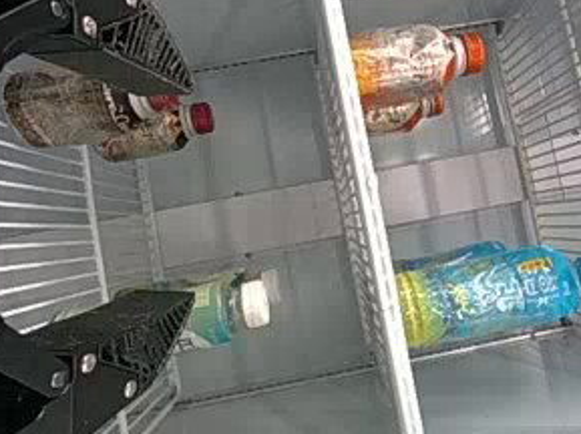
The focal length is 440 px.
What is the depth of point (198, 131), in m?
0.513
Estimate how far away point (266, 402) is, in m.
0.554
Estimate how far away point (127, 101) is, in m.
0.368
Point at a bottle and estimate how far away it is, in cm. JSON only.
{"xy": [511, 290], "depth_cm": 35.8}
